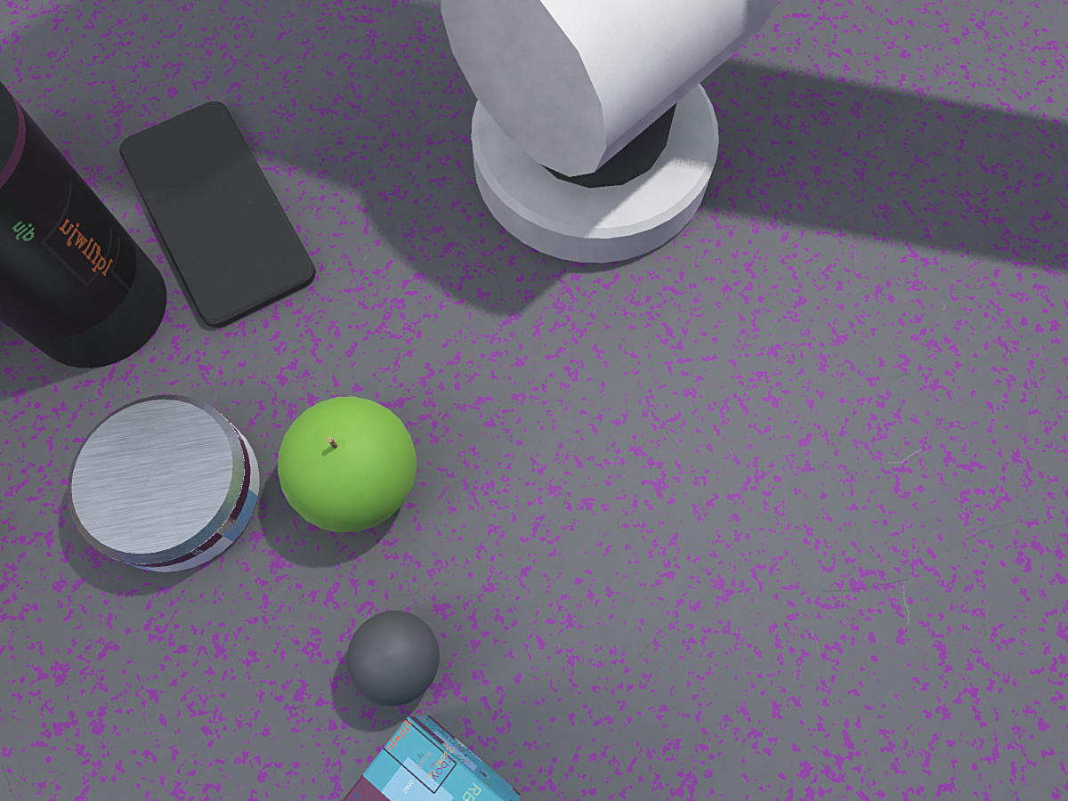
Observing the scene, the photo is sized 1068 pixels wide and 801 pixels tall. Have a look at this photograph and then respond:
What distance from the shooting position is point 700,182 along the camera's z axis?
0.473m

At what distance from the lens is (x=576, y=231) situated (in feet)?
1.515

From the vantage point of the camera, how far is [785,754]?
1.325 ft

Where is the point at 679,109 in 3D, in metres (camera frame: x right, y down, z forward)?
(0.083, -0.166, 0.487)

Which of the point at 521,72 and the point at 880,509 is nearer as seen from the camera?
the point at 521,72

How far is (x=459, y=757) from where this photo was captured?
1.119 feet

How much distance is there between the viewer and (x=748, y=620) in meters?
0.425

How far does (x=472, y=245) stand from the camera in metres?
0.496

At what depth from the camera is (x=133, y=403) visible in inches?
16.76

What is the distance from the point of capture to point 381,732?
15.98 inches

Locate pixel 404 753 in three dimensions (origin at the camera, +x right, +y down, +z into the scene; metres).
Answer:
(-0.050, 0.136, 0.328)

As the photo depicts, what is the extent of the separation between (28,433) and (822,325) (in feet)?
1.436

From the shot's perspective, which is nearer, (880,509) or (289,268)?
(880,509)

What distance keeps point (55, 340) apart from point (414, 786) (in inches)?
11.29

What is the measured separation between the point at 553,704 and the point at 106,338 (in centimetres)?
29.6

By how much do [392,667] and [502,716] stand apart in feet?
0.220

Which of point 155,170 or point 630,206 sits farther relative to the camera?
point 155,170
